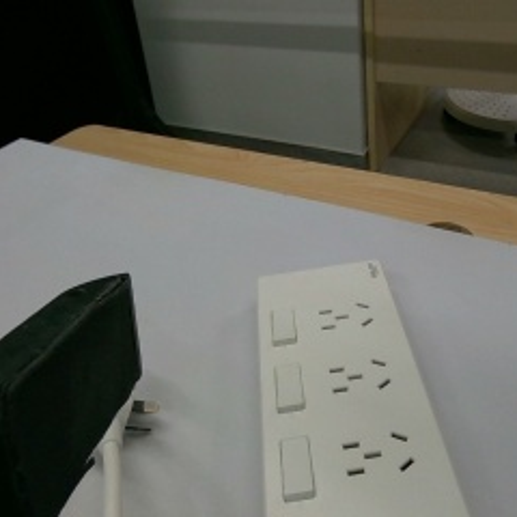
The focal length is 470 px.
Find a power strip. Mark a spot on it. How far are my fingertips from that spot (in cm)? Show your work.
Where the fingertips would meet: pixel (350, 285), depth: about 11.2 cm
Power strip: pixel (343, 397), depth: about 23.9 cm
Forward = object depth - fingertip depth = 23.9 - 11.2 = 12.7 cm
Right of the fingertips: about 0.6 cm
Down from the fingertips: about 6.5 cm
Total distance = sqrt(forward^2 + right^2 + down^2) = sqrt(12.7^2 + 0.6^2 + 6.5^2) = 14.3 cm
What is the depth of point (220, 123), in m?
1.658
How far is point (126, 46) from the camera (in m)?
1.442
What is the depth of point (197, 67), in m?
1.556
